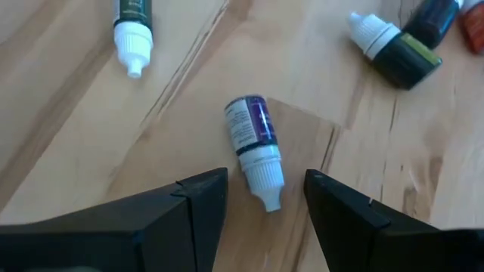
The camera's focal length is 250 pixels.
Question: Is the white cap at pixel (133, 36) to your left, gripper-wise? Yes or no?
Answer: yes

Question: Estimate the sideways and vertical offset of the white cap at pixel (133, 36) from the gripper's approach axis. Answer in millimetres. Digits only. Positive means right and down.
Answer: (-65, -59)

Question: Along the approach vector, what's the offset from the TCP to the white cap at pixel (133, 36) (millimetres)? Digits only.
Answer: 31

